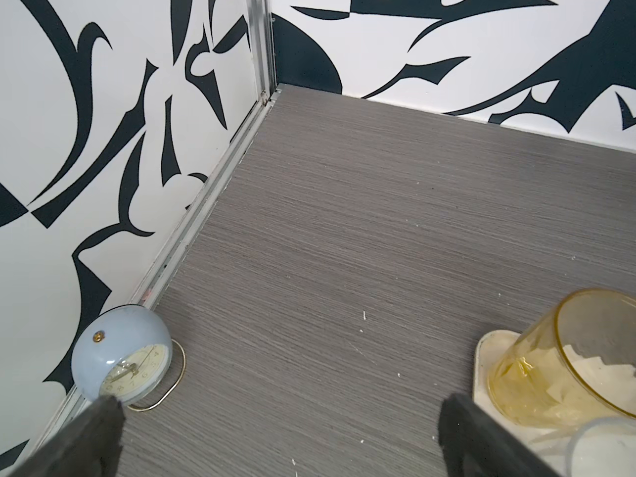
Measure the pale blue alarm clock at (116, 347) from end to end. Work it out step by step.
True size ≈ 8.4 cm
Edges: (97, 318), (146, 394)
Size in the image = √((146 − 97)² + (394 − 318)²) = 90 px
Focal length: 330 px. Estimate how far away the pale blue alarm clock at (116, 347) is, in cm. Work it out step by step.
Depth = focal length × true size ÷ size in the image = 330 × 8.4 ÷ 90 = 30.8 cm
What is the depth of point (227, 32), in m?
0.518
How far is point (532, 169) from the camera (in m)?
0.486
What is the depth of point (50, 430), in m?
0.385
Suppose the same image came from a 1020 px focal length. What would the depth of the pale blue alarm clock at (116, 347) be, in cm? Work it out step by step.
Depth = focal length × true size ÷ size in the image = 1020 × 8.4 ÷ 90 = 95.2 cm
